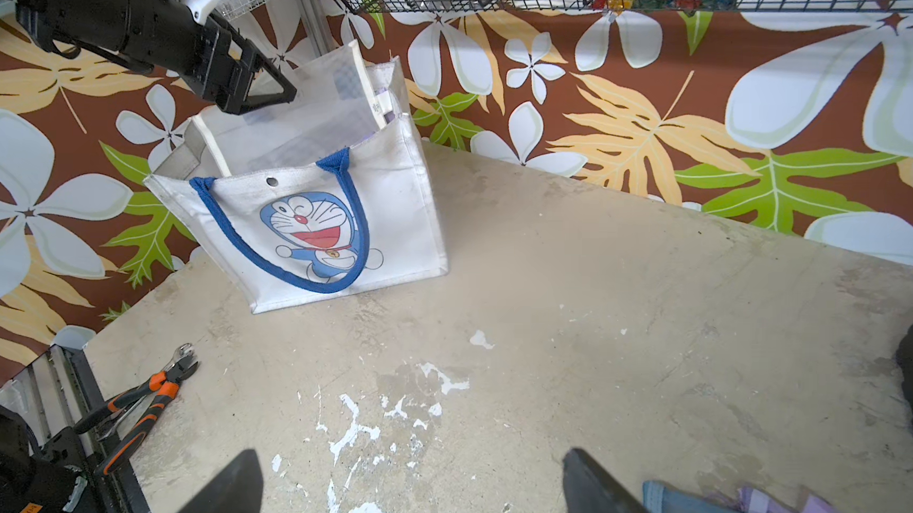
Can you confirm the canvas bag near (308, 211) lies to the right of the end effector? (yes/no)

No

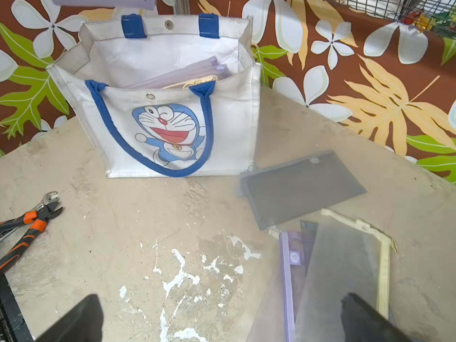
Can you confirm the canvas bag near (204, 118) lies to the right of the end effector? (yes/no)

No

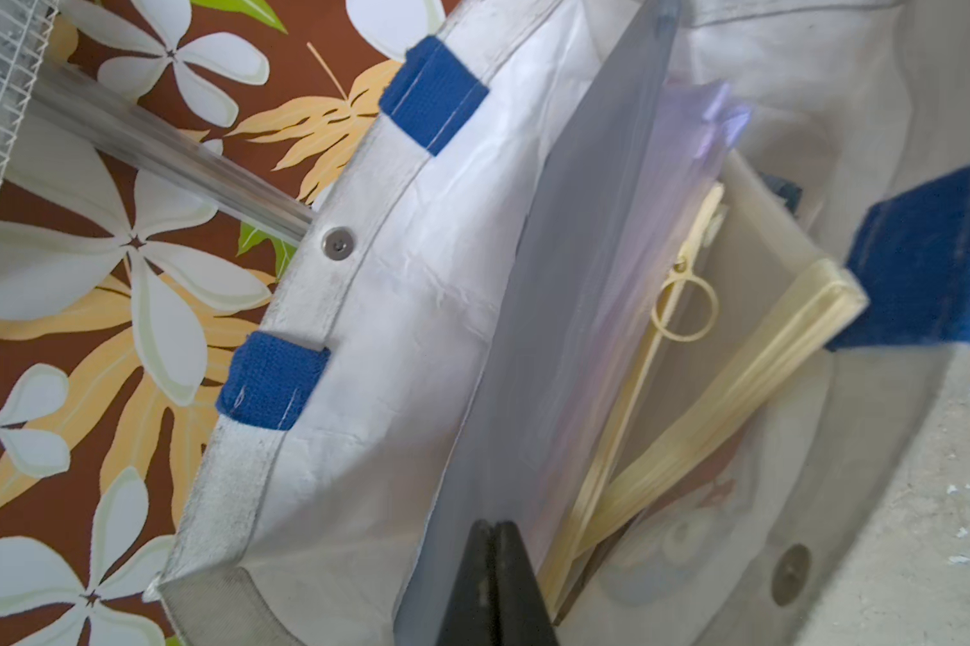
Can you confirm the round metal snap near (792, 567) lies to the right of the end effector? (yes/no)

Yes

